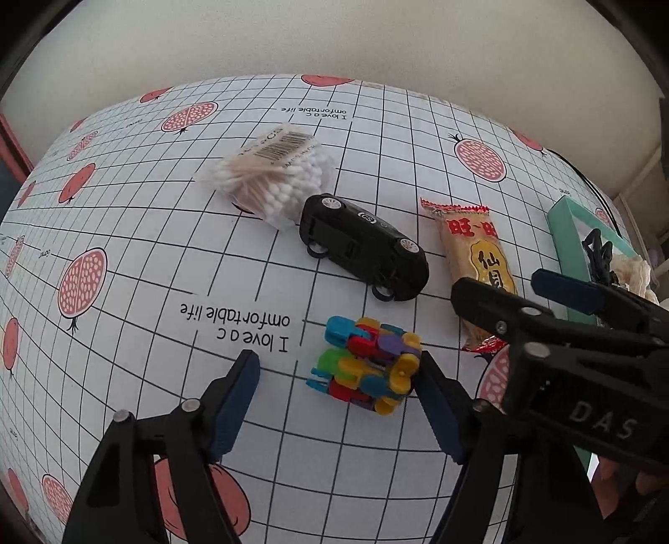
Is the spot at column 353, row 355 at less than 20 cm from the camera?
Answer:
Yep
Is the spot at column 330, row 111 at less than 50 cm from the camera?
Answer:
Yep
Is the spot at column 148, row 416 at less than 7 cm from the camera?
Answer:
Nope
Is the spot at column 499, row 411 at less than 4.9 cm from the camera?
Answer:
Nope
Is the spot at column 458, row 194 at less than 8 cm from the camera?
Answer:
Nope
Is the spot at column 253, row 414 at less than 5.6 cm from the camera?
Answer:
Nope
